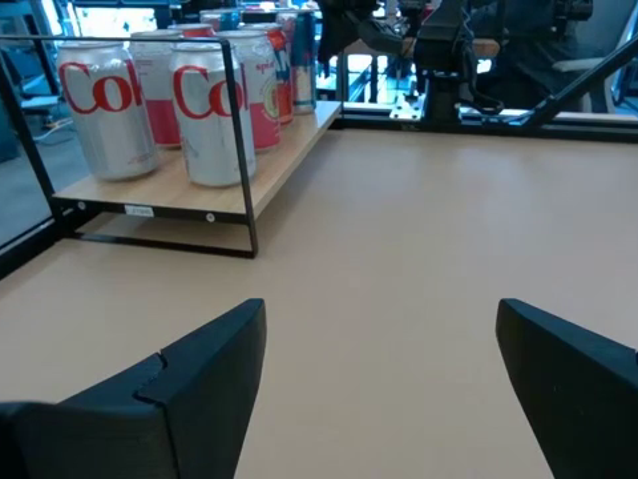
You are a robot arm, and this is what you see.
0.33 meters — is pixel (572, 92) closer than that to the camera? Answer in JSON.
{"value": false}
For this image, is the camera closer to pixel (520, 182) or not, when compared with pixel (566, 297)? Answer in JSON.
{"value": false}
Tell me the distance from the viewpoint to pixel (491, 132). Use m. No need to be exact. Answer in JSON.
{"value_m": 0.70}
